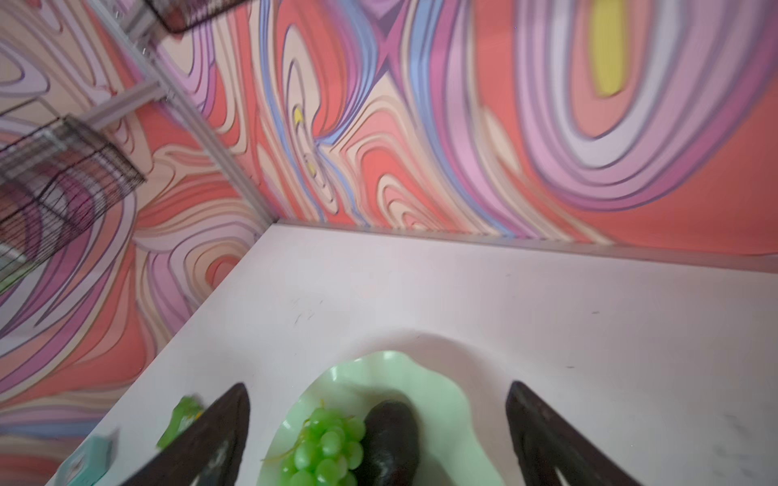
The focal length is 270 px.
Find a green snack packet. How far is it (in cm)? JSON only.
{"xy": [187, 410], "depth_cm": 42.1}
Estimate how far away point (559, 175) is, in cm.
34.7
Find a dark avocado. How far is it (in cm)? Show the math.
Position in the image: (390, 442)
Edge pixels: (361, 443), (419, 443)
Span in the image = 419 − 361 = 58 px
Actual span ≈ 5.5 cm
Depth = focal length × actual span / span in the image = 270 × 5.5 / 58 = 25.6 cm
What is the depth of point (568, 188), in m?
0.352
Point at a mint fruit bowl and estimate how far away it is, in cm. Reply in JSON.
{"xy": [374, 378], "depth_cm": 30.8}
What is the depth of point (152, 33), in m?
0.524
